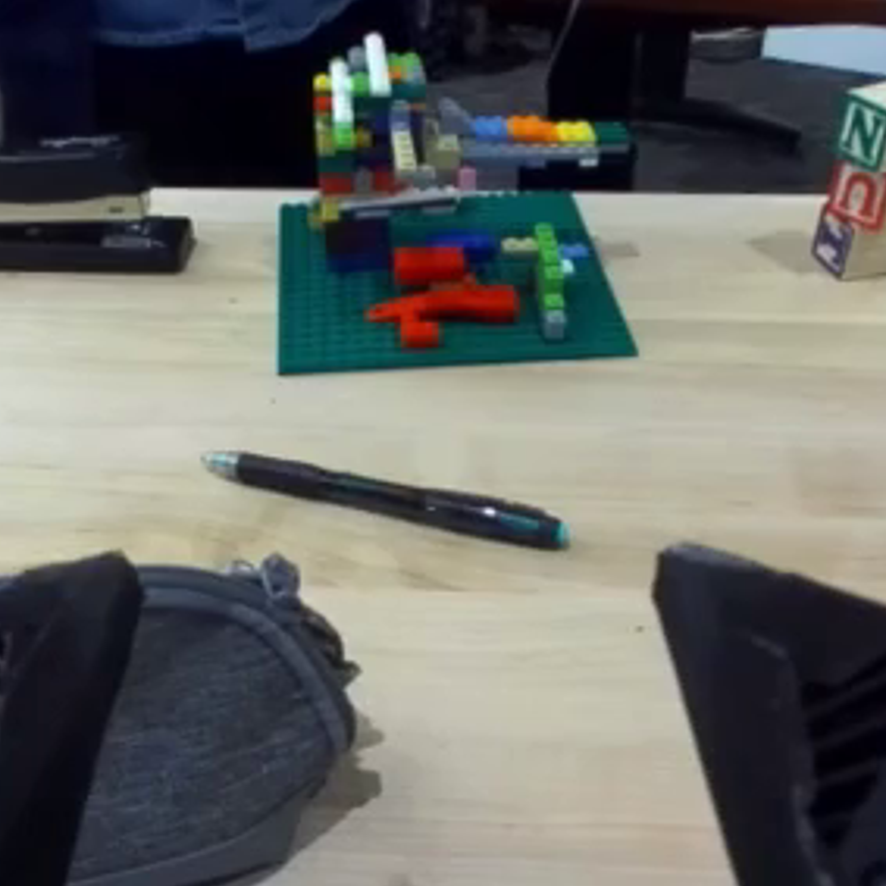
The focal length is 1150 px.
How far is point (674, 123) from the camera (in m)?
2.256
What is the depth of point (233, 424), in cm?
47.7
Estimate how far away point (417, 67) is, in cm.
50.5
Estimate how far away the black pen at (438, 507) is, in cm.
44.5
